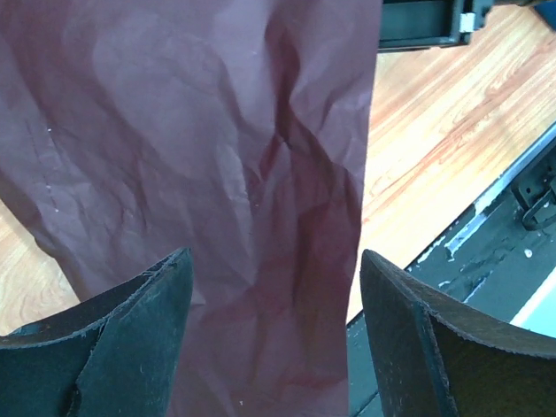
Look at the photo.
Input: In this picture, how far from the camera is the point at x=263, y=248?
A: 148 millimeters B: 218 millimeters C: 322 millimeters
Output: B
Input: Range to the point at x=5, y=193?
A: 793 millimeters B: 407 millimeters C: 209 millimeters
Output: C
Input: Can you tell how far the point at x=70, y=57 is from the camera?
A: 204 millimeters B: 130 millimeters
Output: A
